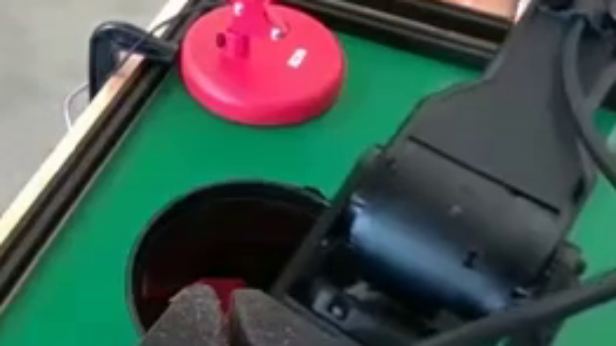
Compared to the point at (292, 220), how much farther from the lens is the point at (146, 22) (cm)? 157.8 centimeters
Depth to the point at (483, 208), please. Answer in cm. 25.7 centimeters
Checking: how far is the point at (574, 302) from the point at (292, 220) (cm)? 24.9 centimeters
Need the camera-distance difference: the point at (118, 318) minus the point at (574, 302). Answer in cm. 25.4 centimeters
Straight-line distance, the point at (483, 208) to the point at (118, 318) (cm)? 32.1 centimeters
How much distance separates the camera from the point at (560, 189) (cm)? 26.4 centimeters
What distance separates the point at (114, 231) from the camera (cm)? 55.5 centimeters
